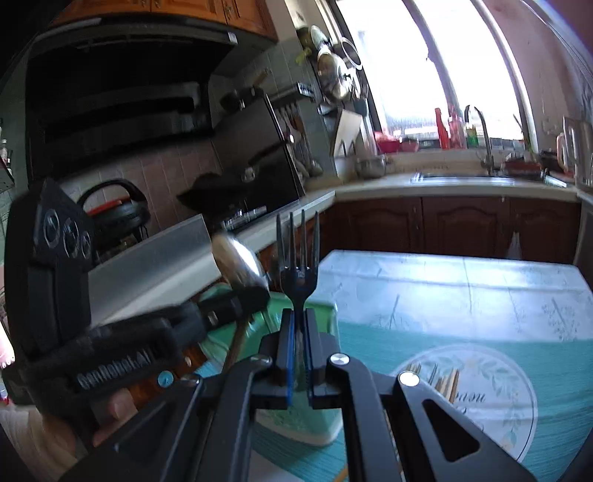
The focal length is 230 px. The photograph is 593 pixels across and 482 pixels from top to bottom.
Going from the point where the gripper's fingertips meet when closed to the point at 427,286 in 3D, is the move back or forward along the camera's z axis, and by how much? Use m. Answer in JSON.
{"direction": "forward", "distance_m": 0.195}

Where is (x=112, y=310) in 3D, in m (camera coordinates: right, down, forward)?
(-0.327, 0.098, 0.296)

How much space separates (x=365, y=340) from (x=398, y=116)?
1569mm

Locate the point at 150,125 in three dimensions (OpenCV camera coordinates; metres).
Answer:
(-0.582, -0.516, 0.653)

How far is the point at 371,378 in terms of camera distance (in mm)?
67

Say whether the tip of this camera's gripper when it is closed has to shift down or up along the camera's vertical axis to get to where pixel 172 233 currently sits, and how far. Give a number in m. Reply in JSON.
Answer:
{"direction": "up", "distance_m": 0.081}

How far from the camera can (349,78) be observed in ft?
3.106

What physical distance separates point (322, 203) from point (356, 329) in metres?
0.610

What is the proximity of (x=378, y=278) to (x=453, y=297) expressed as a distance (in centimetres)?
14.3

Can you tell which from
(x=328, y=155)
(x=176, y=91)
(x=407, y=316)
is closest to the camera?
(x=407, y=316)

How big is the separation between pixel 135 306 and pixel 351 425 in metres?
0.409

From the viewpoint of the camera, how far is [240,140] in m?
0.871

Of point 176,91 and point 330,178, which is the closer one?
point 176,91

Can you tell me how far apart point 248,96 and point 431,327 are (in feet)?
3.653

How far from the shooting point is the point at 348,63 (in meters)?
0.938

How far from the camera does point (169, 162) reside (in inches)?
30.76

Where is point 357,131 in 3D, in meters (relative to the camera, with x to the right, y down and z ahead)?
(0.344, -0.701, 1.113)

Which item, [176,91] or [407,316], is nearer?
[407,316]

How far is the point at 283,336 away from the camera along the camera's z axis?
0.094 m

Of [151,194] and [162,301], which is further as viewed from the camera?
[151,194]

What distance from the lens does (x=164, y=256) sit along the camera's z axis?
0.397 m

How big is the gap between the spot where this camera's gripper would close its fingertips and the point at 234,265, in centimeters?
5.4

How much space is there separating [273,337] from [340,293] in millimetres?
292

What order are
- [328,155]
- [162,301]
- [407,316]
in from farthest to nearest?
1. [328,155]
2. [162,301]
3. [407,316]

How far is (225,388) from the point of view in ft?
0.205

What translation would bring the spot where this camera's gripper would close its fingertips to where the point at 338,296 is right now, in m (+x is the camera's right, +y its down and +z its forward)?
(0.068, 0.031, 0.239)

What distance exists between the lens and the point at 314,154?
105.7 cm
